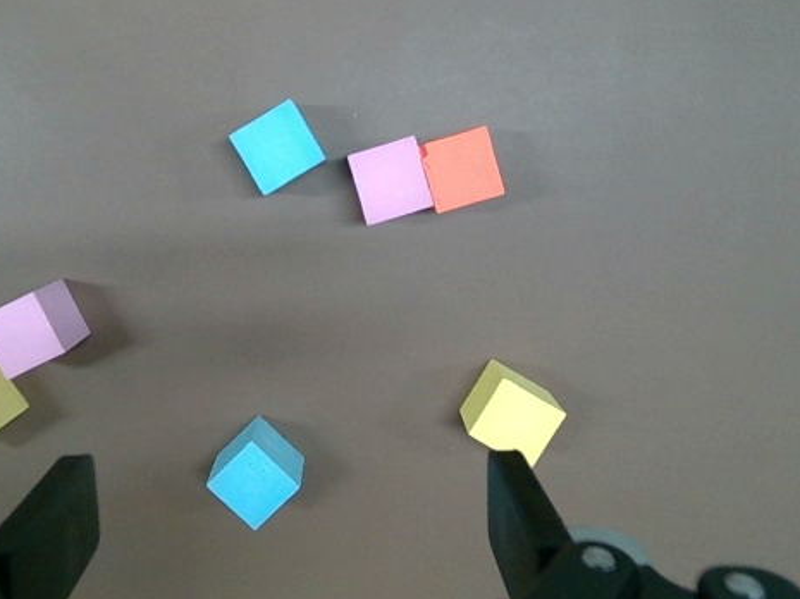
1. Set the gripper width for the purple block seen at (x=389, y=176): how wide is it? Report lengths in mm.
59
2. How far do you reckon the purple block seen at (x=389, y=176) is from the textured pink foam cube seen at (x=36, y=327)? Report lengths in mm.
331
